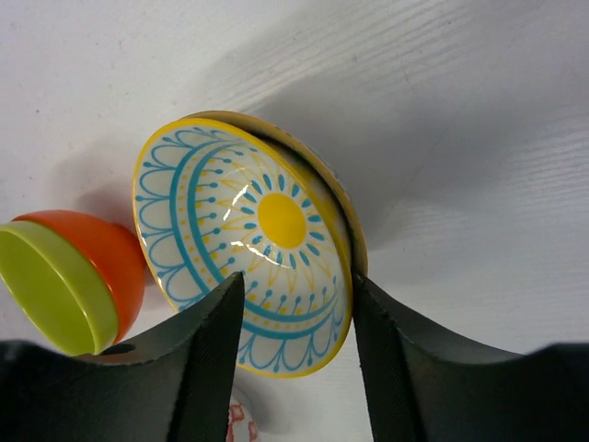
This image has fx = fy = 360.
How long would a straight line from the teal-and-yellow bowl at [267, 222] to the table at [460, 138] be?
102 mm.
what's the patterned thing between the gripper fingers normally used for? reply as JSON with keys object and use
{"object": "bowl", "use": "holding or serving food"}
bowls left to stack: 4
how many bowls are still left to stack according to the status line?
There are 4 bowls left to stack.
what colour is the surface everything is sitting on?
white or light grey
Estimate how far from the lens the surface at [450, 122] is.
157 mm.
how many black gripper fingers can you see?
two fingers
